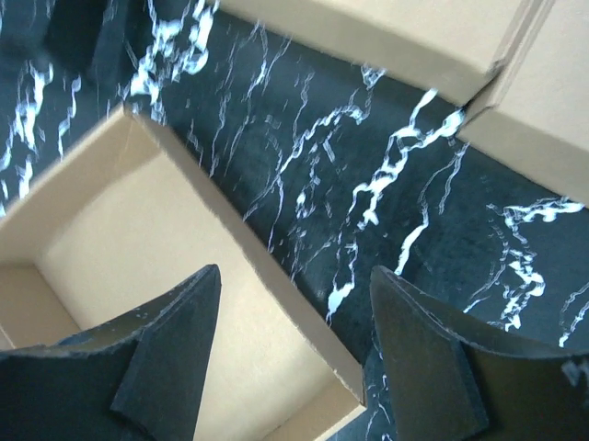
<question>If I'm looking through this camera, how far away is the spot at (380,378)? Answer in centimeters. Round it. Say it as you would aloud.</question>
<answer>Twenty-nine centimetres.</answer>
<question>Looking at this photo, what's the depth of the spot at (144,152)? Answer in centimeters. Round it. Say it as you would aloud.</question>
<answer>Twenty-nine centimetres.</answer>
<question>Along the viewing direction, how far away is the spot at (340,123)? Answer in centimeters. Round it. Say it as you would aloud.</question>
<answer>Twenty-nine centimetres.</answer>
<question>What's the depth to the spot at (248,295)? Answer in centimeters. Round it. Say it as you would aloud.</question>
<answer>Thirty centimetres.</answer>
